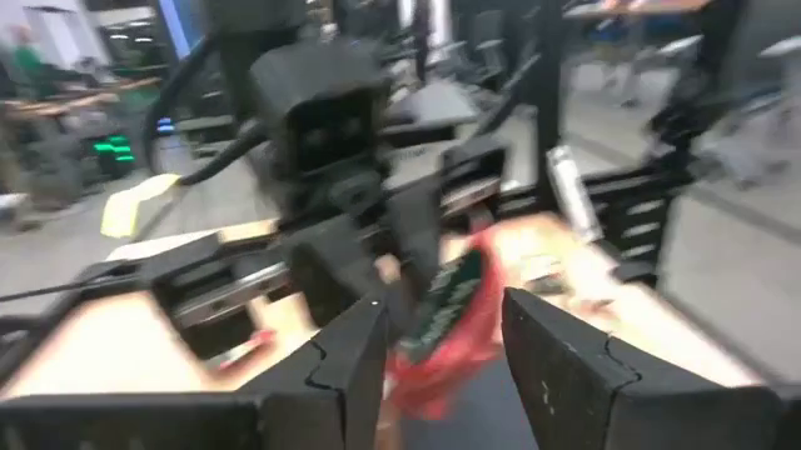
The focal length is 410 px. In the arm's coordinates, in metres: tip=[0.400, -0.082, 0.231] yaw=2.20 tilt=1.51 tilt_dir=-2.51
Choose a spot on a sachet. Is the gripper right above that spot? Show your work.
Sachet: at (438, 326)
Spot straight below the gripper: (448, 377)
Offset right in the image ≈ -0.001 m
Offset up in the image ≈ 0.013 m
Image right, in the arm's axes = (cos(yaw), sin(yaw)) = (cos(2.20), sin(2.20)) = (-0.589, 0.808)
Image up, in the arm's axes = (-sin(yaw), cos(yaw)) = (-0.808, -0.589)
Move = offset right × image right + offset up × image up = -0.001 × (-0.589, 0.808) + 0.013 × (-0.808, -0.589) = (-0.010, -0.008) m
Goal = tip + move = (0.400, -0.082) + (-0.010, -0.008) = (0.390, -0.090) m
Distance to move = √((-0.010)² + (-0.008)²) = 0.013 m
Lined up (within 0.02 m)? 0.013 < 0.02, so yes
